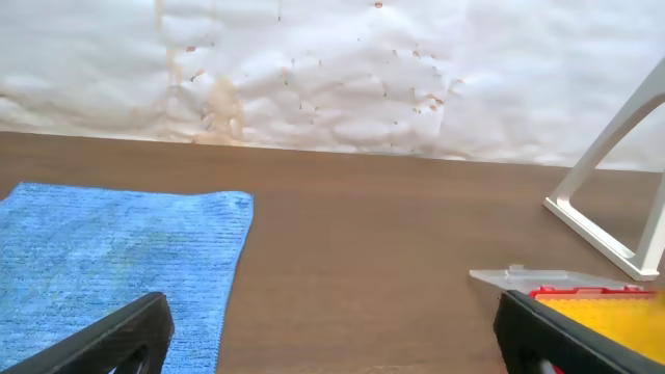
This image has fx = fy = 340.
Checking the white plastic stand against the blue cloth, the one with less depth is the blue cloth.
